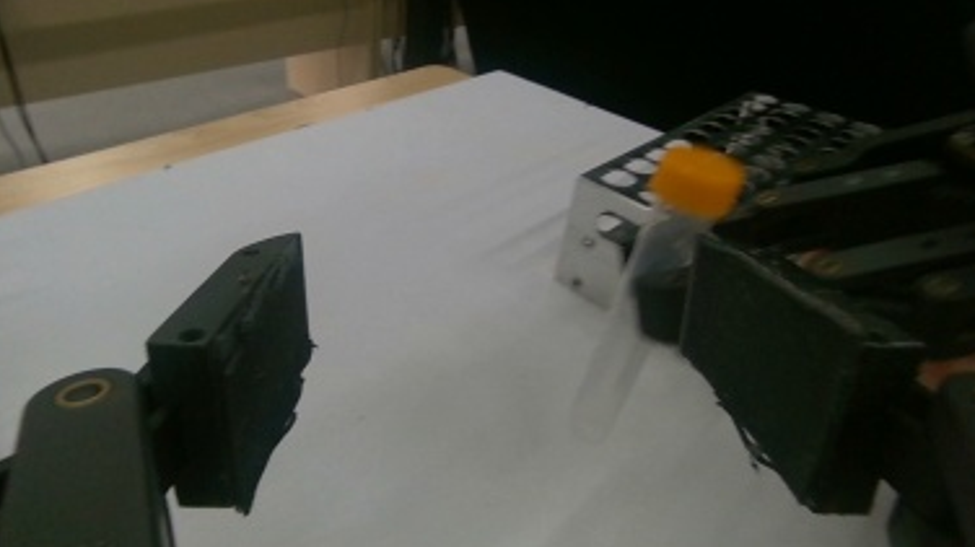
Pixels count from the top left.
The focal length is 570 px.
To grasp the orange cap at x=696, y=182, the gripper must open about 2.0 centimetres.
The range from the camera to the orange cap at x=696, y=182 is 14.0 centimetres.
